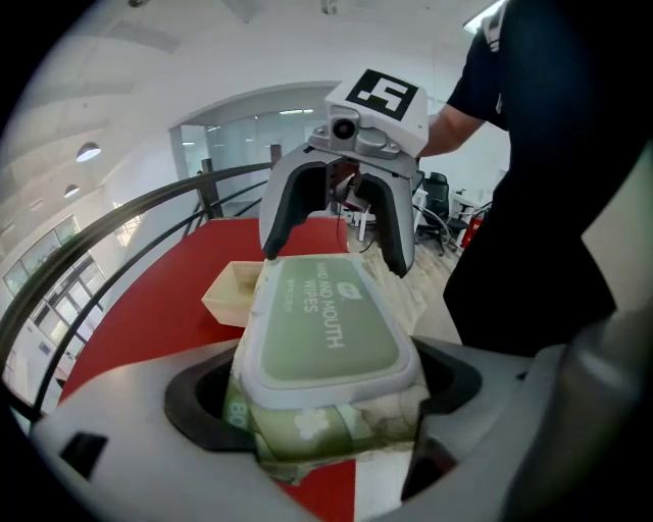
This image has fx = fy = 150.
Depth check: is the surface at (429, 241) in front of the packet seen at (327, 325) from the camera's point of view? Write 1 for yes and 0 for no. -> 0
